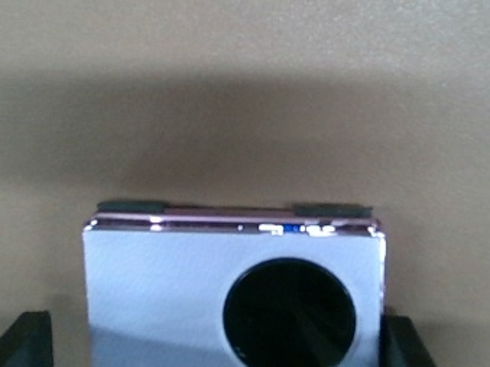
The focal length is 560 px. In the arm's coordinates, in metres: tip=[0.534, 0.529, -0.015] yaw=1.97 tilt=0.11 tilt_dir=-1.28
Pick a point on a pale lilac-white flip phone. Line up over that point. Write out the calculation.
Pale lilac-white flip phone: pixel (169, 354)
Going straight down, the gripper lands at: (221, 327)
Error right in the image ≈ -0.009 m
Error up in the image ≈ 0.004 m
Image right, in the arm's axes = (cos(yaw), sin(yaw)) = (cos(1.97), sin(1.97)) = (-0.389, 0.921)
Image up, in the arm's axes = (-sin(yaw), cos(yaw)) = (-0.921, -0.389)
Move = error right × image right + error up × image up = -0.009 × (-0.389, 0.921) + 0.004 × (-0.921, -0.389) = (0.000, -0.010) m
Target = tip + move = (0.534, 0.529) + (0.000, -0.010) = (0.534, 0.519) m
Distance to move = √(0.000² + (-0.010)²) = 0.010 m
Lined up already (within 0.02 m)? 0.010 < 0.02, so yes
